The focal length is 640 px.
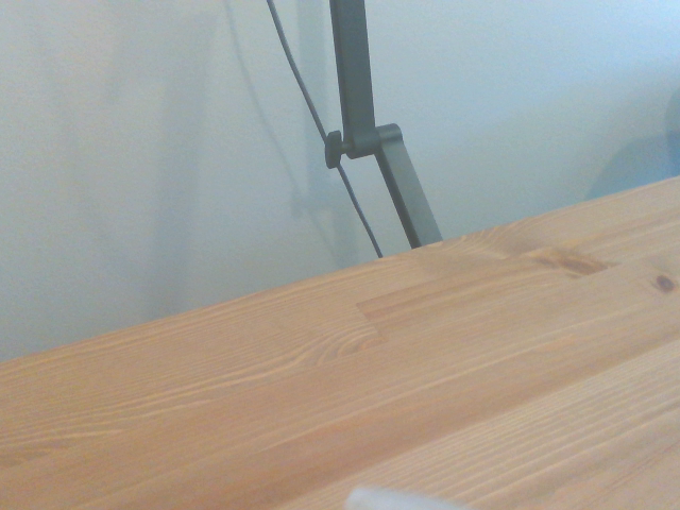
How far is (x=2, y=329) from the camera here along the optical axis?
67.7cm
